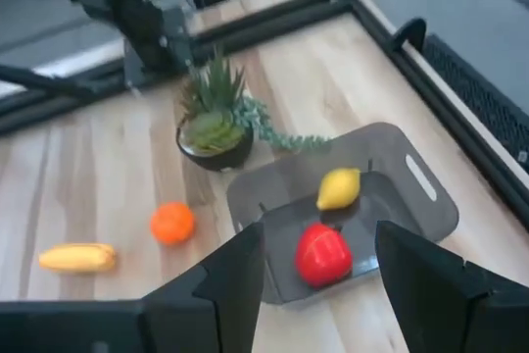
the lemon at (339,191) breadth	0.044 m
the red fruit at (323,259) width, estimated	0.053 m
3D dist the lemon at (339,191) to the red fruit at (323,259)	0.083 m
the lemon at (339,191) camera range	0.355 m
